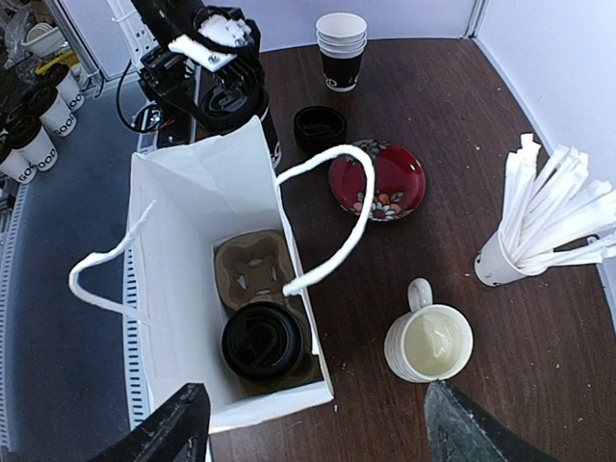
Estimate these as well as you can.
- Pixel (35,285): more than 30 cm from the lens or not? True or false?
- True.
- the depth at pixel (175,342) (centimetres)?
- ~23.6 cm.
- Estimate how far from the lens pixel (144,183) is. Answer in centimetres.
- ~24.4 cm.
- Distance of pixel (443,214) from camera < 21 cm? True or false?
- False.
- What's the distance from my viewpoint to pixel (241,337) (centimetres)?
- ~32.1 cm.
